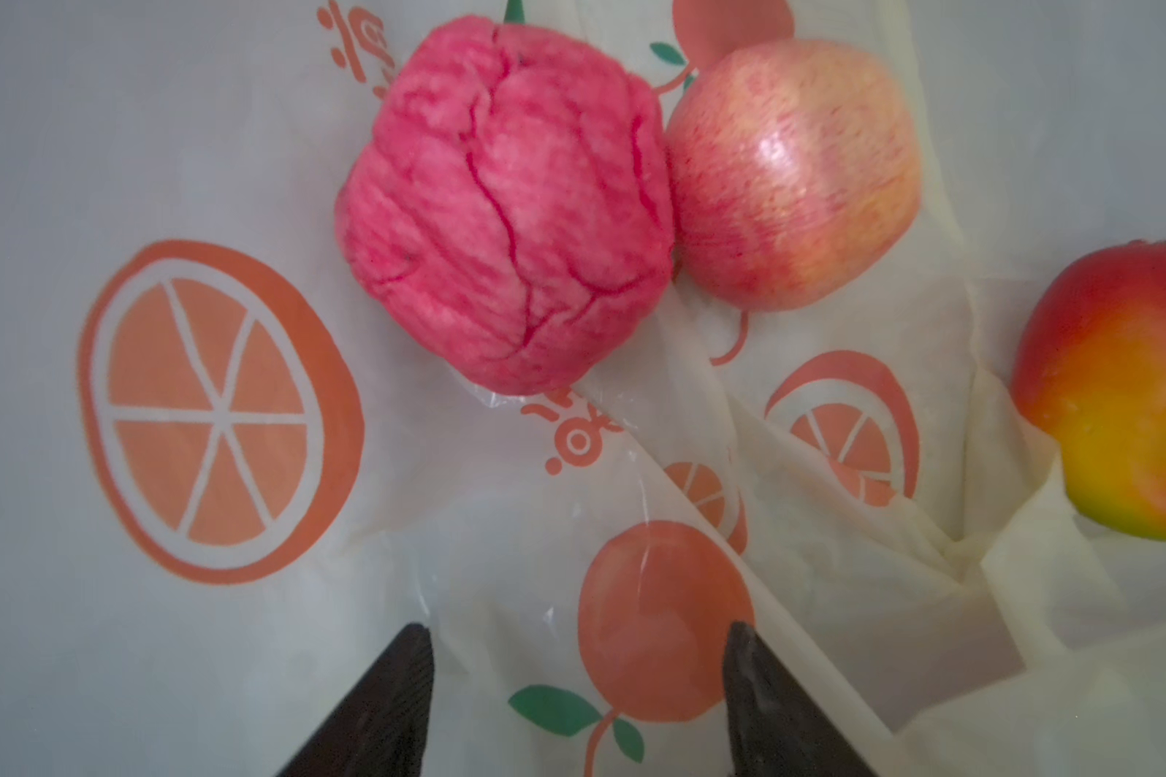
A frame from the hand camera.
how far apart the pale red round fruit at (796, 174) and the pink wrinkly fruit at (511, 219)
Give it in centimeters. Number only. 6.8
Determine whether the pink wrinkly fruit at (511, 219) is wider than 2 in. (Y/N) Y
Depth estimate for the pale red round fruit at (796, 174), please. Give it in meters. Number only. 0.114
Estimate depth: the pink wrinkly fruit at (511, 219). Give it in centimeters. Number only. 9.4
